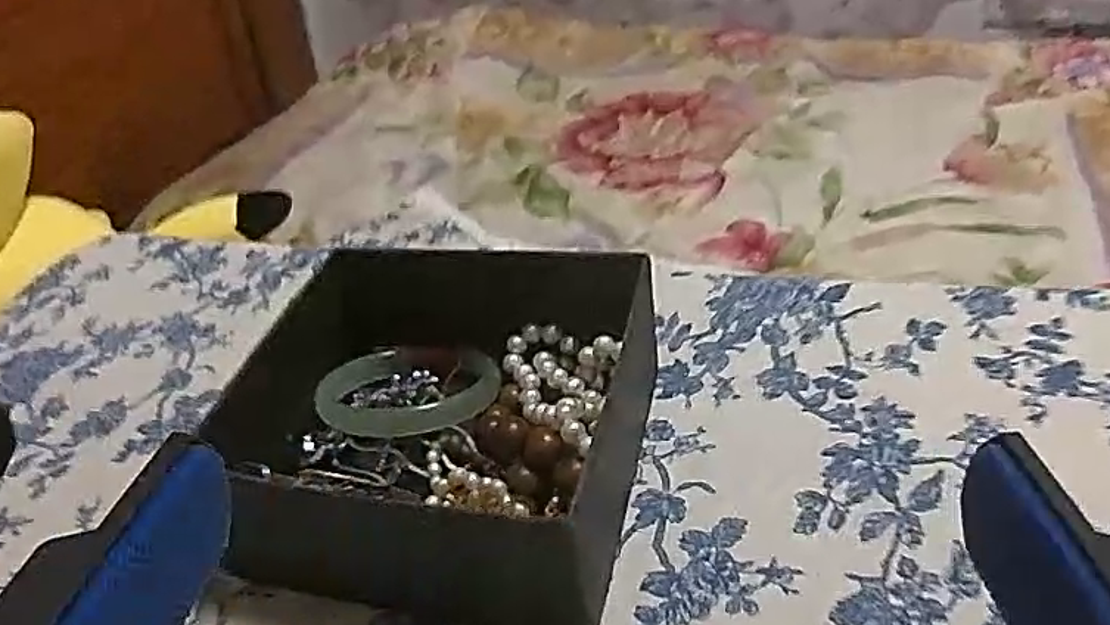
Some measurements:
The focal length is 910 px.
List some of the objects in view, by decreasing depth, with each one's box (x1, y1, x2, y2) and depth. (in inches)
- white pearl necklace: [501, 324, 621, 455]; 12.7 in
- green jade bangle: [314, 348, 503, 441]; 12.4 in
- white pearl necklace: [425, 447, 535, 517]; 11.3 in

